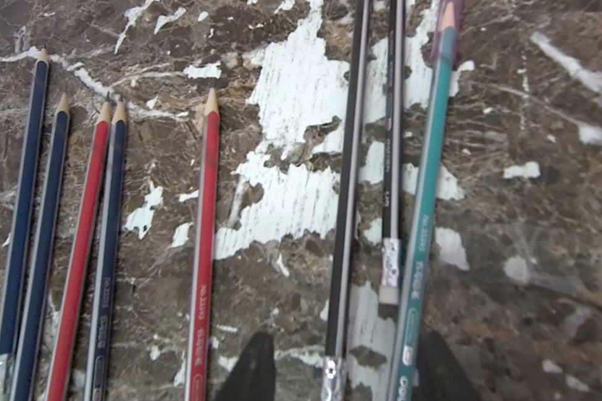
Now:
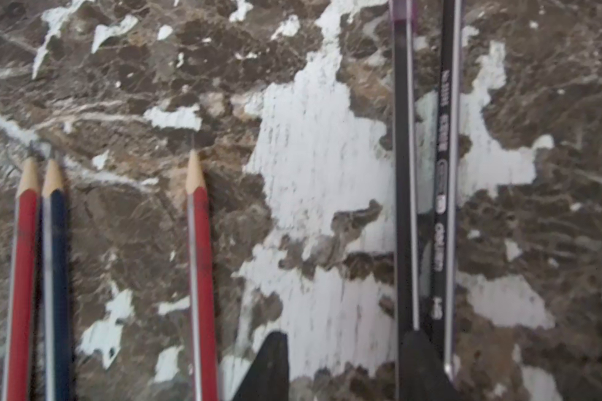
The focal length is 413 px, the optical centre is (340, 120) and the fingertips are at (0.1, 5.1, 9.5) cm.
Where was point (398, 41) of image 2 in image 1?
[360, 3]
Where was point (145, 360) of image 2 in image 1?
[166, 233]
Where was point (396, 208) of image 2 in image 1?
[348, 117]
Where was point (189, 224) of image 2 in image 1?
[204, 138]
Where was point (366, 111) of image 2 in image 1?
[335, 55]
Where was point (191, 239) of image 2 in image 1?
[203, 147]
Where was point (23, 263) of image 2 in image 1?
[93, 170]
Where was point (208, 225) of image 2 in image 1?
[217, 139]
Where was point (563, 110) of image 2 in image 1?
[484, 42]
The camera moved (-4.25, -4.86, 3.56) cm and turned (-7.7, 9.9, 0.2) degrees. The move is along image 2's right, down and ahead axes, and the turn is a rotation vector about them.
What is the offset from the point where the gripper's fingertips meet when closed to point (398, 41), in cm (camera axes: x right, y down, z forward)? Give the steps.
Match in image 1: (360, 3)
Lens distortion: small
With the camera's turn undone = (360, 3) rotated by (7.7, -9.9, -0.2) degrees = (287, -61)
Shift in x = 287 - 398 = -111 px
Pixels from centre = 287 - 340 = -53 px
Depth = (focal length * move right - pixels from centre * move ahead) / shift = (413 * (-4.25) - (-53) * 3.56) / (-111) = (-1755.25 - (-188.68)) / (-111) = -1566.57 / (-111) = 14.1 cm
Right of the camera: about 2.0 cm
Down from the camera: about -2.5 cm
Offset = (right, down, depth) - fingertips = (2.0, -2.5, 14.1) - (0.1, 5.1, 9.5) = (1.9, -7.6, 4.6) cm
Between the fingers? no
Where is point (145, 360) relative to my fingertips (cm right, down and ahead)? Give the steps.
Match in image 1: (166, 233)
Lens distortion: small
With the camera's turn undone = (166, 233) rotated by (7.7, -9.9, -0.2) degrees = (81, 183)
Shift in y = 183 - 360 = -177 px
Pixels from centre = 183 - 120 = 63 px
Depth = (focal length * move down - pixels from centre * move ahead) / shift = (413 * (-4.86) - 63 * 3.56) / (-177) = (-2007.18 - 224.28) / (-177) = -2231.46 / (-177) = 12.6 cm
Right of the camera: about -6.0 cm
Down from the camera: about 6.9 cm
Offset = (right, down, depth) - fingertips = (-6.0, 6.9, 12.6) - (0.1, 5.1, 9.5) = (-6.1, 1.8, 3.1) cm
Between the fingers? no
